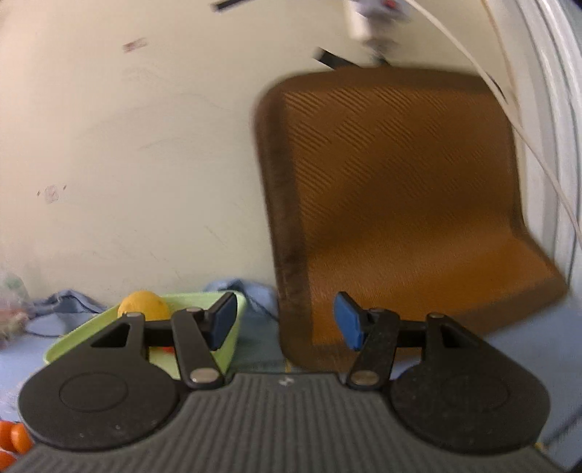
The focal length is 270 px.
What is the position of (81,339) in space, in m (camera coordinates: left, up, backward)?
(0.211, -0.110, -0.209)

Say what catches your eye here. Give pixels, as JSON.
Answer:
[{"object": "bowl", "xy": [229, 346]}]

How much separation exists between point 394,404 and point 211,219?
30.2 cm

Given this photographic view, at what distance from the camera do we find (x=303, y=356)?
221 millimetres

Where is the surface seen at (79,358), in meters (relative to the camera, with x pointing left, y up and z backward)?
(0.055, -0.034, -0.052)

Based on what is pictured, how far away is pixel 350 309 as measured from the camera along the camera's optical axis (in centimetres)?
10.5

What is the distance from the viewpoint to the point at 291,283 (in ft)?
1.030

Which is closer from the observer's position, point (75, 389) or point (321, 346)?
point (75, 389)

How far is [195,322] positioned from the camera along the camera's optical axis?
9.0cm

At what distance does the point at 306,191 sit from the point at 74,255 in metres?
0.370

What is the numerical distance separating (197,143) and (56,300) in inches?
14.93

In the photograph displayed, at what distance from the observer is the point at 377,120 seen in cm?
26.2

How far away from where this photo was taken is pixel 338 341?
227 mm

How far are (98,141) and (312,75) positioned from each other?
29.2cm

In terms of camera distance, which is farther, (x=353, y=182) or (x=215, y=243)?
(x=215, y=243)

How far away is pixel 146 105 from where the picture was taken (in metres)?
0.284

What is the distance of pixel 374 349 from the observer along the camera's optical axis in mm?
69

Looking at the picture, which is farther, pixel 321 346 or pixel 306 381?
pixel 321 346
